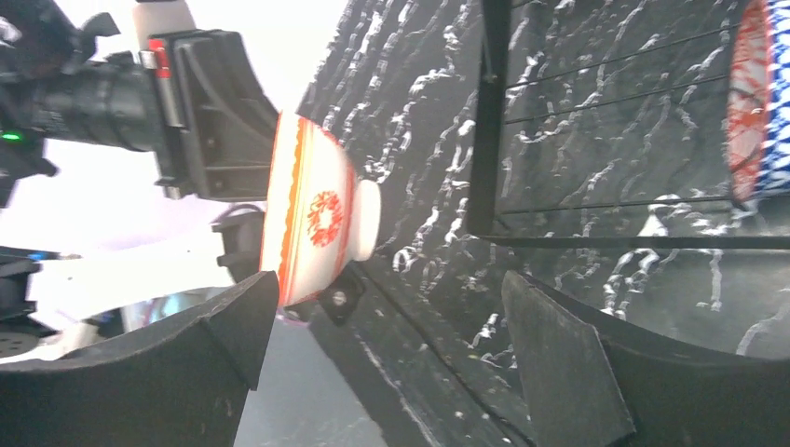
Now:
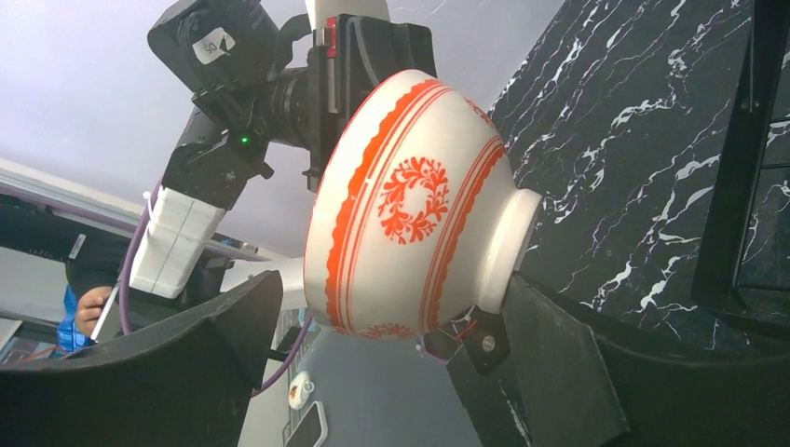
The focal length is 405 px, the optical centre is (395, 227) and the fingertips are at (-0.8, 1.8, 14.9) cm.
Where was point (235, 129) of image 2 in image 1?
[15, 126]
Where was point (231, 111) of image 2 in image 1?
[7, 105]
